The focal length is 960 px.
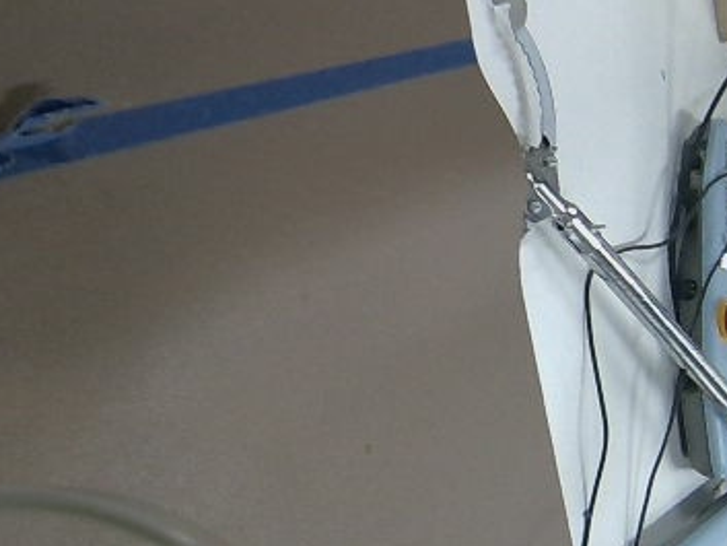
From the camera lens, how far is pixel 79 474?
0.231 m

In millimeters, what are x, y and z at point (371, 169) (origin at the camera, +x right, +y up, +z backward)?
(3, 35, -329)

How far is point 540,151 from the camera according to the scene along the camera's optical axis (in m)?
0.611

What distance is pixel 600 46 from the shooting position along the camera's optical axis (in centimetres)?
71.3

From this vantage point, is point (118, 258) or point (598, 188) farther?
point (598, 188)

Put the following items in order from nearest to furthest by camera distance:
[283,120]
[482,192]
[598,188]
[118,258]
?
[118,258]
[283,120]
[482,192]
[598,188]

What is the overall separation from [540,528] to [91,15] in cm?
27.1

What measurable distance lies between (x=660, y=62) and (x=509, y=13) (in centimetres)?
24.0

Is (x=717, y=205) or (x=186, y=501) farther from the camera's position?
(x=717, y=205)

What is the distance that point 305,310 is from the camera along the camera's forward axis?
11.77 inches

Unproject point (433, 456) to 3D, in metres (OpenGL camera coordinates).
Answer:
(0.025, -0.066, -0.345)

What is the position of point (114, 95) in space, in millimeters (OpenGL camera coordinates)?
(-65, 46, -249)

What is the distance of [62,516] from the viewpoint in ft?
0.739

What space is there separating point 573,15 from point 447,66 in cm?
35.2

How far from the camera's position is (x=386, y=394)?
1.071ft

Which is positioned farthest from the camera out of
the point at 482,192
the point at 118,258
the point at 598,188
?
the point at 598,188

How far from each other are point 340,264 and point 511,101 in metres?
0.337

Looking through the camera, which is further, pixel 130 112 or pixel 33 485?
pixel 130 112

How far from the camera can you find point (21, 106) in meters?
0.228

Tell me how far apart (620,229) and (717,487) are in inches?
10.28

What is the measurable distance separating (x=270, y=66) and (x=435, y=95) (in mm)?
84

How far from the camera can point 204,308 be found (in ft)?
0.878

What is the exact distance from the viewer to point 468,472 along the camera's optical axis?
36.1 cm
